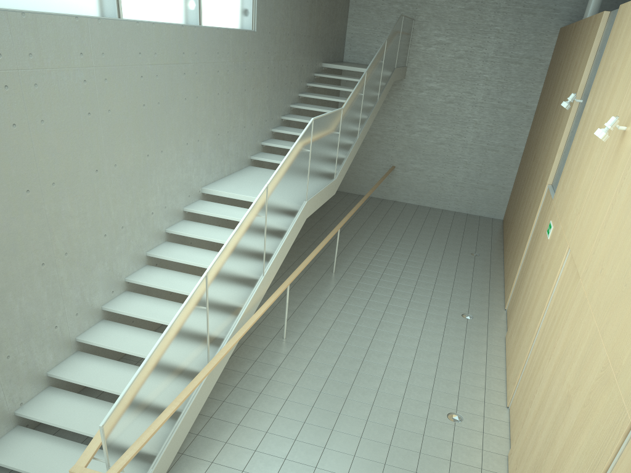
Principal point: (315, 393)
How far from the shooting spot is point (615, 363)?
10.5 feet

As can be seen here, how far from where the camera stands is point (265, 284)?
6279mm

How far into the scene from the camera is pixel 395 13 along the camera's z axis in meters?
11.9

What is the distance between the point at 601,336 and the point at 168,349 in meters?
3.26

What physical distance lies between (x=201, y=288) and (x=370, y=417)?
2.43 m

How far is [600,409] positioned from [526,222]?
662 cm

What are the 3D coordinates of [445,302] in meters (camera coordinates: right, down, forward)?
(2.20, -1.53, 8.86)

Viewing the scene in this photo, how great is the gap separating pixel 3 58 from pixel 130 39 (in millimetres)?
1728

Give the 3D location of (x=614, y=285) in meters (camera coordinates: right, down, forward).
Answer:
(2.03, -0.73, 3.56)

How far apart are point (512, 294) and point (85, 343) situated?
21.3ft

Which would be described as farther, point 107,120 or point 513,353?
point 513,353

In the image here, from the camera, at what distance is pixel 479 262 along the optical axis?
35.1 feet

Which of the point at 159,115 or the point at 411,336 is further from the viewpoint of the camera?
the point at 411,336

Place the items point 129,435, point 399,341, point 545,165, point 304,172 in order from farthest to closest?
point 545,165
point 399,341
point 304,172
point 129,435

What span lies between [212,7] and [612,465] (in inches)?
280

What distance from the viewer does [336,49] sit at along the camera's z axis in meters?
11.9

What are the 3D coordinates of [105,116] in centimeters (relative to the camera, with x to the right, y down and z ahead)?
(-208, -274, 518)

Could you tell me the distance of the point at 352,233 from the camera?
11.4 m

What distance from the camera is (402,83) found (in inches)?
497

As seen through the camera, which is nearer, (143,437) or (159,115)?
(143,437)

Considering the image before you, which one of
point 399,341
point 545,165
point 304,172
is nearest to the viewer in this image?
point 304,172

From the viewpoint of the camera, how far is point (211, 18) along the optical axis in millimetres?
6680

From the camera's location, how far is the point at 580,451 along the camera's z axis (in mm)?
3408
